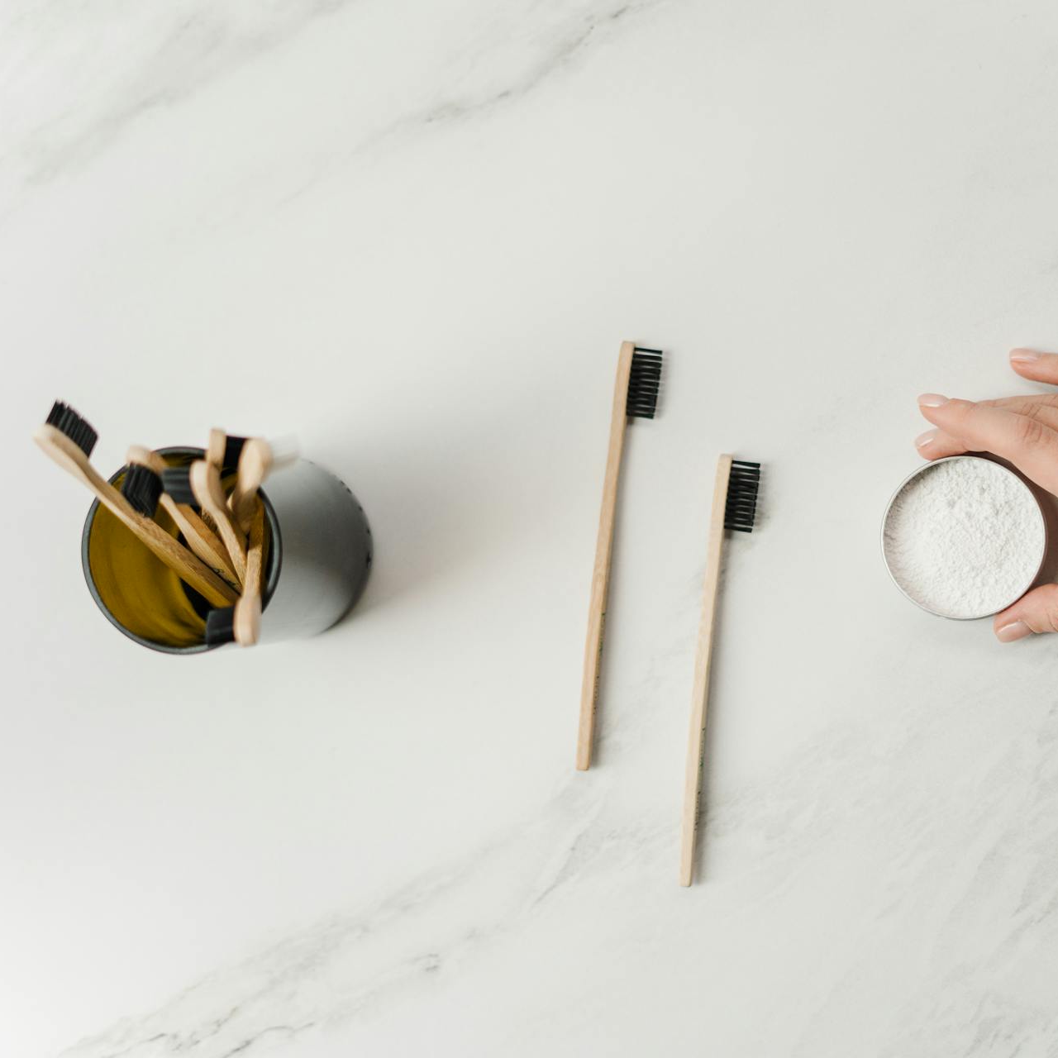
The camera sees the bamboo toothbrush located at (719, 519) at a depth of 50.0 cm.
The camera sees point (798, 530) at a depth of 51.3 cm.
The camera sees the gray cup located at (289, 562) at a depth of 43.5 cm.
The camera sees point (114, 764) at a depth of 51.5 cm.
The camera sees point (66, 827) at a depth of 51.5 cm.
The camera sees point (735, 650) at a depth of 51.2 cm.
